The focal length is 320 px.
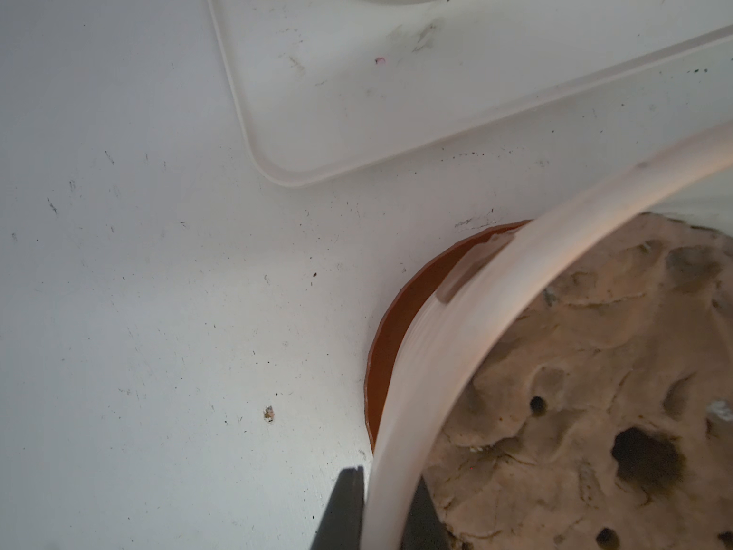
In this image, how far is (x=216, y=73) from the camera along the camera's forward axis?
0.699 feet

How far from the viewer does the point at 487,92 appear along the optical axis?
0.657ft

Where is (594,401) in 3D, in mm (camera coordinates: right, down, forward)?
(72, 38, 104)

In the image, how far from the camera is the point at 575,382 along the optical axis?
104 millimetres

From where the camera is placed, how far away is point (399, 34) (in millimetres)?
204

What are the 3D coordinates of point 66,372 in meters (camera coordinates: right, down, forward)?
(-0.219, 0.067, 0.218)

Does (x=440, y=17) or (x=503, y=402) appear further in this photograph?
(x=440, y=17)

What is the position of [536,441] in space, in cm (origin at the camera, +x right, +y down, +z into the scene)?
(5.4, 5.0, 10.4)

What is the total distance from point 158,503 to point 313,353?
0.153 metres

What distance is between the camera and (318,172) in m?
0.206

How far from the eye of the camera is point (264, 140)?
0.683ft

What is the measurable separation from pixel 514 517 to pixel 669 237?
93mm

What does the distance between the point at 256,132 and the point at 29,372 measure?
236 millimetres

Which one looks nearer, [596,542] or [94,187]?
[596,542]

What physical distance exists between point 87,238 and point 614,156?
347 millimetres

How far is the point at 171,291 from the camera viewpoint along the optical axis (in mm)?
213

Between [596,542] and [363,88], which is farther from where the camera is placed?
[363,88]

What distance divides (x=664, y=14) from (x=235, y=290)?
0.296 metres

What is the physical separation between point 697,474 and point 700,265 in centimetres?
5.9

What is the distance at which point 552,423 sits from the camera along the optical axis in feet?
0.345

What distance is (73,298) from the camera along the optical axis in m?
0.218
